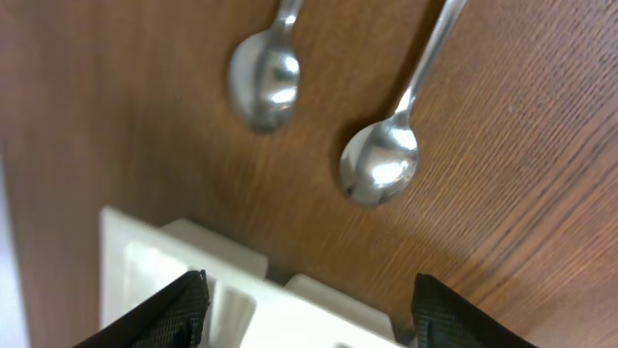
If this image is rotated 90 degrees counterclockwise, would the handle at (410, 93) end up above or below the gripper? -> above
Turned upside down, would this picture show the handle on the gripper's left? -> yes
